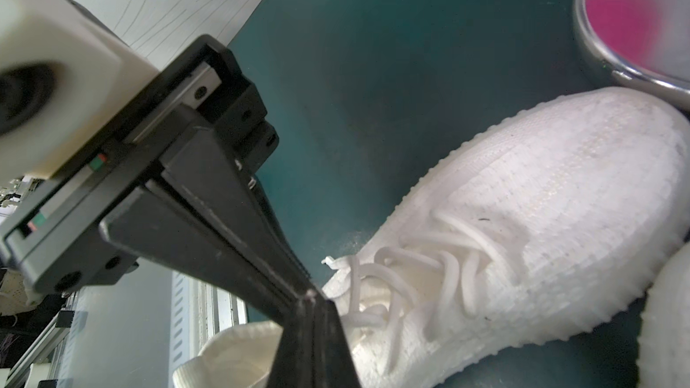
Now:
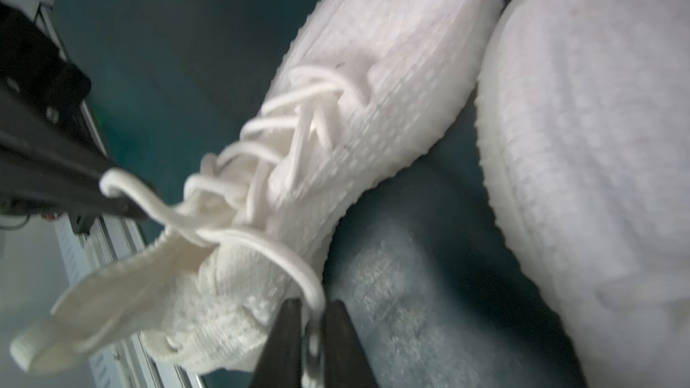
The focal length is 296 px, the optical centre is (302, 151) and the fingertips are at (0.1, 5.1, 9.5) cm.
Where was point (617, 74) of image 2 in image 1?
out of view
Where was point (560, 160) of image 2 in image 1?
out of view
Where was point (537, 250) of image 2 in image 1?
out of view
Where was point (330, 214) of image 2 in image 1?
[451, 369]
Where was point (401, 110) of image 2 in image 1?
[550, 297]
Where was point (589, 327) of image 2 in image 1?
out of view
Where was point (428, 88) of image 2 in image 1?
[586, 285]
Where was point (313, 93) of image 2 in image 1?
[458, 244]
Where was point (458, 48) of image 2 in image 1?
[631, 256]
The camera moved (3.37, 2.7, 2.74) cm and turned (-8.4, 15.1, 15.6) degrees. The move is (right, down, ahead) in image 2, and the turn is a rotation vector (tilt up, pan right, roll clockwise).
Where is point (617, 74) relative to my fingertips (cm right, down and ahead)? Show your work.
Match in image 1: out of view, so can't triangulate
Estimated depth ~ 8.9 cm
Right of the camera = (x - centre x) * depth / focal length = (617 - 302) * 8.9 / 296 = 9.5 cm
Down from the camera = (y - centre y) * depth / focal length = (74 - 151) * 8.9 / 296 = -2.3 cm
From the fingertips = (right, down, depth) - fingertips = (9.5, -2.3, 8.9) - (0.1, 5.1, 9.5) = (9.4, -7.4, -0.6) cm
Between the fingers? no
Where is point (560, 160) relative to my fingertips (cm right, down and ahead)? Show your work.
Match in image 1: out of view, so can't triangulate
Estimated depth ~ 8.8 cm
Right of the camera = (x - centre x) * depth / focal length = (560 - 302) * 8.8 / 296 = 7.7 cm
Down from the camera = (y - centre y) * depth / focal length = (160 - 151) * 8.8 / 296 = 0.3 cm
From the fingertips = (right, down, depth) - fingertips = (7.7, 0.3, 8.8) - (0.1, 5.1, 9.5) = (7.6, -4.8, -0.7) cm
Between the fingers? no
